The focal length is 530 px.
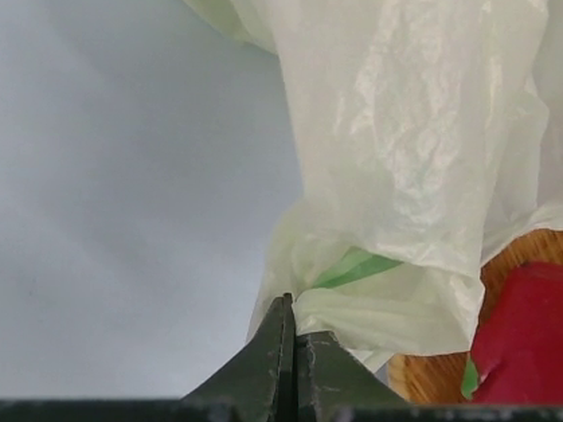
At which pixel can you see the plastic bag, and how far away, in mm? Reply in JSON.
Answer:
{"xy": [431, 122], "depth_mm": 135}

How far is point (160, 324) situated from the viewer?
288 mm

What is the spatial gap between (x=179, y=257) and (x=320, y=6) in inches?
7.34

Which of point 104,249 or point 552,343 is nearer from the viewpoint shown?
point 552,343

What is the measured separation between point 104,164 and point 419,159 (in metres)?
0.197

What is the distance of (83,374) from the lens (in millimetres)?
284

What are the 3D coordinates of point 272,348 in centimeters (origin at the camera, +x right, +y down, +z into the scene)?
(-0.2, 2.8, 10.4)

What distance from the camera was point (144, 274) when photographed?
28.6cm

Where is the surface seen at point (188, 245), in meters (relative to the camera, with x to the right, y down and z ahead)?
(-0.050, 0.019, 0.288)

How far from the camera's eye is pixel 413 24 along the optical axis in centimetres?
13.4

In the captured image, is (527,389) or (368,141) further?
(527,389)

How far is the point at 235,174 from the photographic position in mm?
290

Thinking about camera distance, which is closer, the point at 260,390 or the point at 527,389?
the point at 260,390

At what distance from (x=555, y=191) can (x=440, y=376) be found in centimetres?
12.2

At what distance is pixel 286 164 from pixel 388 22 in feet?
0.535

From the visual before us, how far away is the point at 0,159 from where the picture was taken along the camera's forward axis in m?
0.276

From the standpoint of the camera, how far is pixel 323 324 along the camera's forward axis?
4.76 inches

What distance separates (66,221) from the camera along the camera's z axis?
0.281 m
